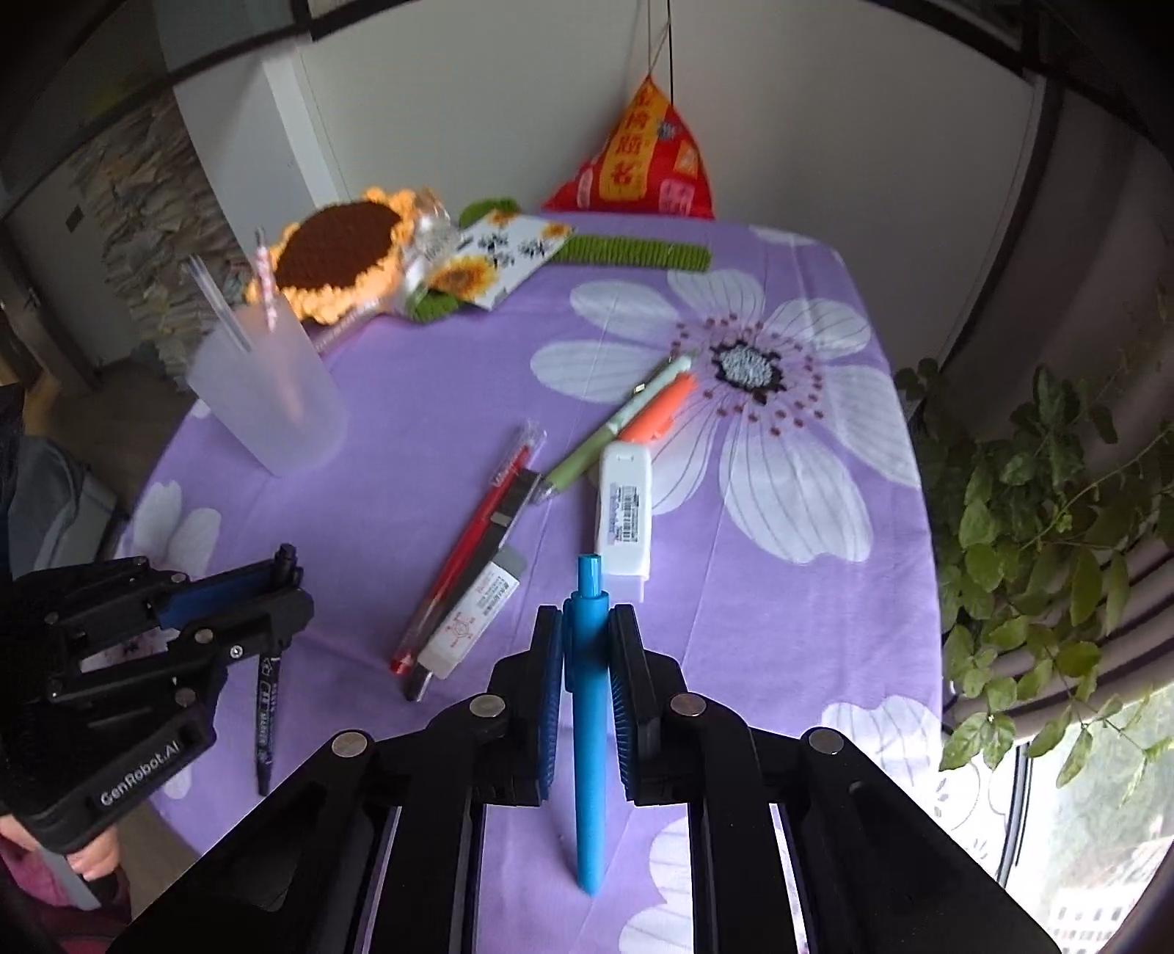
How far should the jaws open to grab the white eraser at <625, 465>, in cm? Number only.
2.3
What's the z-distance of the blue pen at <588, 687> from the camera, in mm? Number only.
114
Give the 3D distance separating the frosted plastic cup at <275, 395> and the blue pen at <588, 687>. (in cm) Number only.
21.9
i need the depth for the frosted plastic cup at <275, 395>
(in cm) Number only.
20.1
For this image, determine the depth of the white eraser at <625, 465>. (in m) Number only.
0.210
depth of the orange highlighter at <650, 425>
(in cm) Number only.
23.2
